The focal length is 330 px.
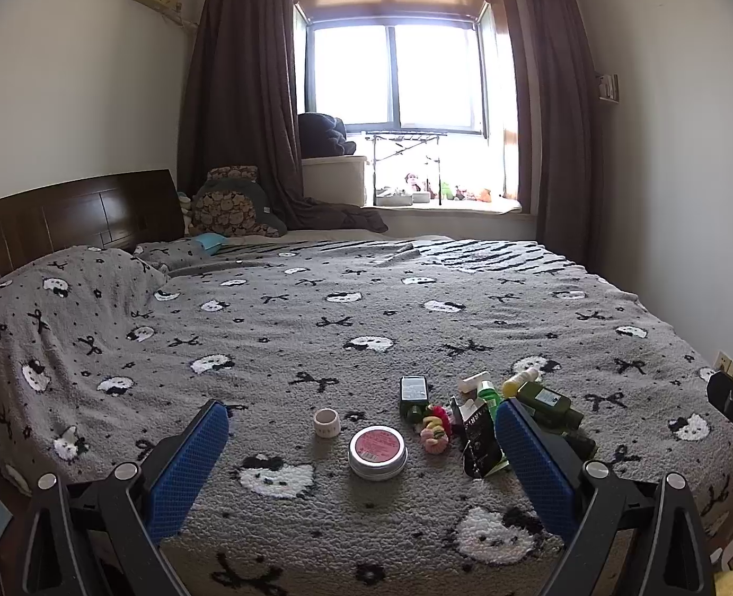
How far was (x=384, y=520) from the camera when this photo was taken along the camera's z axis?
276 mm

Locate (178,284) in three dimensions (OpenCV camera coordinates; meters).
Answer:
(-0.650, -0.052, 0.997)

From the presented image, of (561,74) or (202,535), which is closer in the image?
(202,535)

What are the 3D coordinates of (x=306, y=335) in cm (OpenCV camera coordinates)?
(-12.7, 8.0, 68.3)

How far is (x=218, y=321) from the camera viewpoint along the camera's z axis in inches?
29.64

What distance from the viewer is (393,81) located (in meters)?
2.159

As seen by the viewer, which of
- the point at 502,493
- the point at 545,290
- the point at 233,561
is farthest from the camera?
the point at 545,290

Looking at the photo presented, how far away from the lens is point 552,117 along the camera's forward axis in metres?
1.456

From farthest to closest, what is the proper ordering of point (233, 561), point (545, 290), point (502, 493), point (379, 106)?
1. point (379, 106)
2. point (545, 290)
3. point (502, 493)
4. point (233, 561)

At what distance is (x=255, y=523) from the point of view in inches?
10.59

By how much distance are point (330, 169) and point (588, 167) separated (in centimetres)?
153.2

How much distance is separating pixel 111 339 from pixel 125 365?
166mm

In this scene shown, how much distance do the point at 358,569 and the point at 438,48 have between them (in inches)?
117.99

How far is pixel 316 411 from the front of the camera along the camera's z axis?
17.68 inches

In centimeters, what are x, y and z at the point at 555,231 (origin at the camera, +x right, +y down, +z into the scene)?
(109.8, -39.3, 165.3)

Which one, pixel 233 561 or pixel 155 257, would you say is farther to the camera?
pixel 155 257

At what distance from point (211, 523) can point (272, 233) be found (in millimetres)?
1610

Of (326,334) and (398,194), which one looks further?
(398,194)

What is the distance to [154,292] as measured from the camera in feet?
2.984

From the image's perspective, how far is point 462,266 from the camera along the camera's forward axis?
1.098m

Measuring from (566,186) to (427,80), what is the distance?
4.663 feet

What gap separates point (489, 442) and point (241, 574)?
12.36 inches

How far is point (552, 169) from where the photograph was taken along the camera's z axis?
1.544 metres
